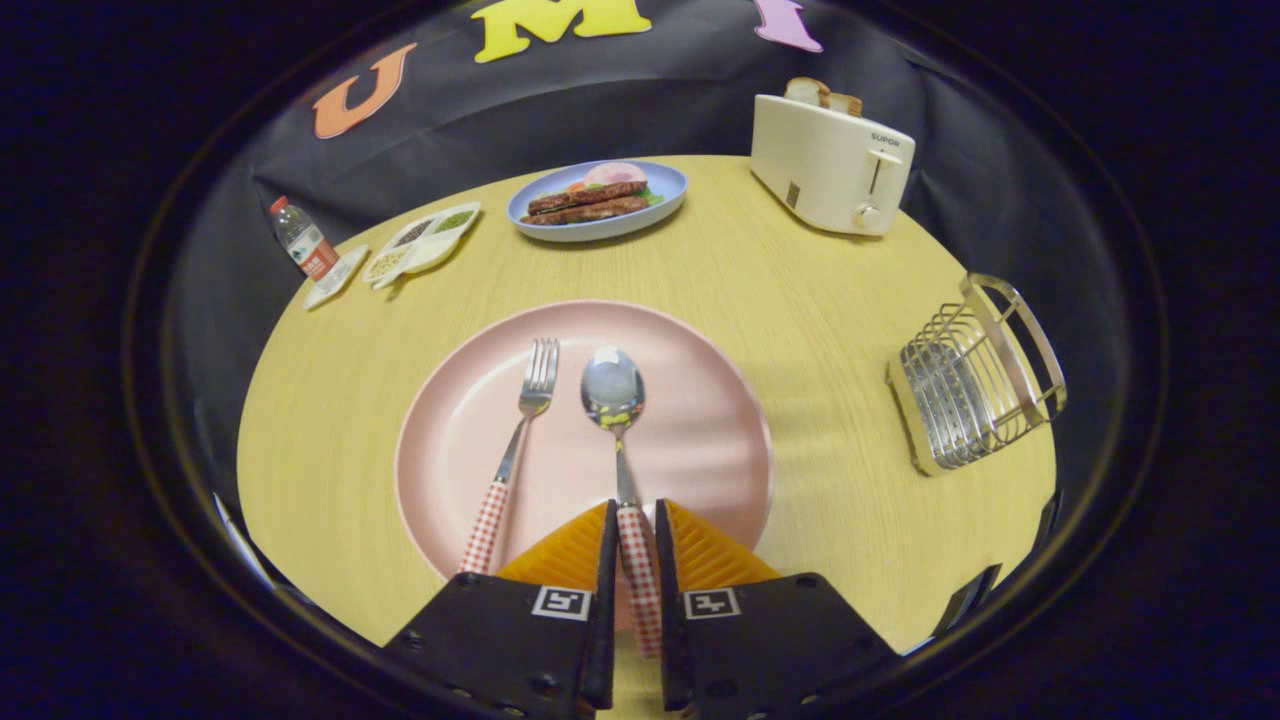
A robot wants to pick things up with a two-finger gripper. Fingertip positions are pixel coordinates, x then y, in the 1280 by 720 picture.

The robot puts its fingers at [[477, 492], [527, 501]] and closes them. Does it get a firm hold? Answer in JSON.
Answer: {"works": true}

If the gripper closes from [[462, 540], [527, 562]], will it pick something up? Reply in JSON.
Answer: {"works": true}

